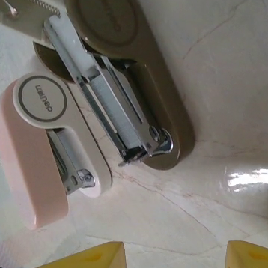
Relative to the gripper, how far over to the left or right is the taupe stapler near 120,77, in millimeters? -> left by 16 mm
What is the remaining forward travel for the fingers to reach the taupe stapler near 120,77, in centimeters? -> ~2.2 cm
